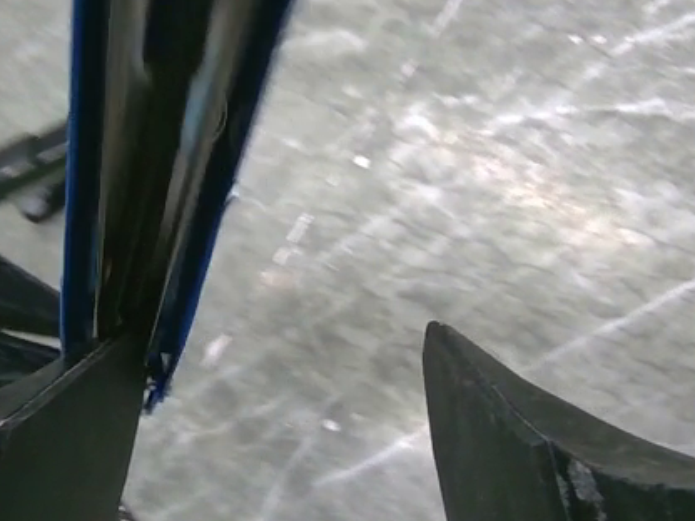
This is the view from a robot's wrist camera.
Prompt: Is the gripper to the left of the stapler seen at (151, 75) in the image? (yes/no)
Response: no

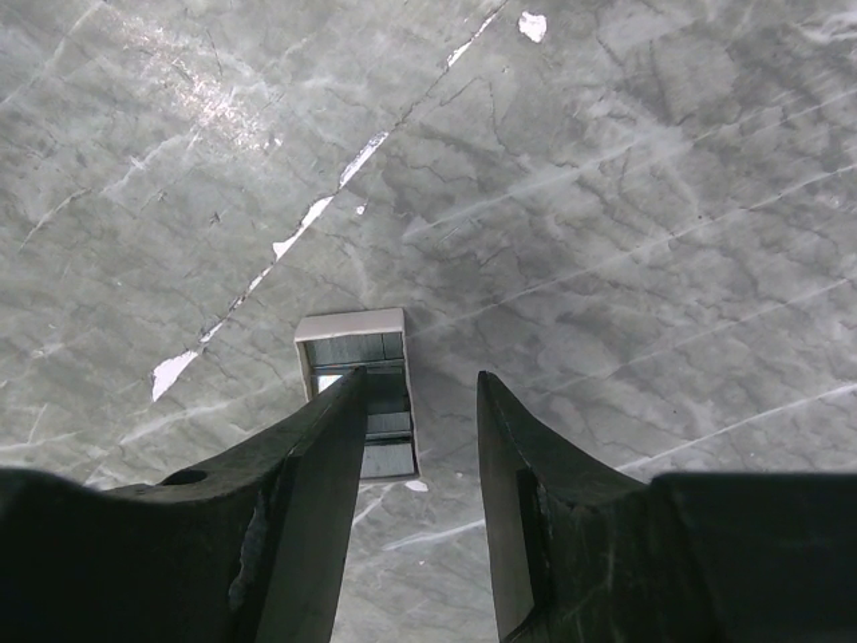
Prompt: Is the gripper to the left of the staples seen at (352, 352) in the image? (yes/no)
Response: no

